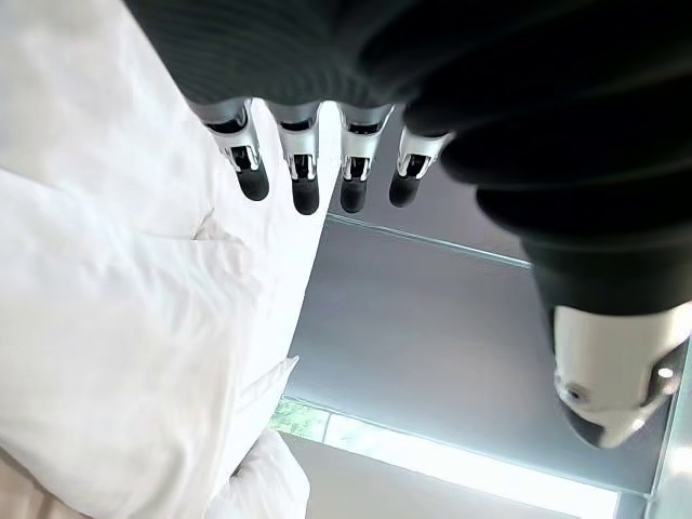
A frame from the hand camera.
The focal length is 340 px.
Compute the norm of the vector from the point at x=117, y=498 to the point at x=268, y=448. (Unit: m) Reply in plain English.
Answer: The point at x=117, y=498 and the point at x=268, y=448 are 0.885 meters apart.
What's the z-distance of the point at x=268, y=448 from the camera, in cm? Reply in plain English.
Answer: In this image, the depth of the point at x=268, y=448 is roughly 114.9 centimeters.
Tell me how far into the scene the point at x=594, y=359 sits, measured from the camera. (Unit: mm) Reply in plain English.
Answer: From the viewpoint of this photo, the point at x=594, y=359 is 84 millimeters away.
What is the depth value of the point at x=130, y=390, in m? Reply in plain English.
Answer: From the lens, the point at x=130, y=390 is about 0.296 meters away.
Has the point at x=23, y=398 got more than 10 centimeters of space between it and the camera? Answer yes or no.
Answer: yes
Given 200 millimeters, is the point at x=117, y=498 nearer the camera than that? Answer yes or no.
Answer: no
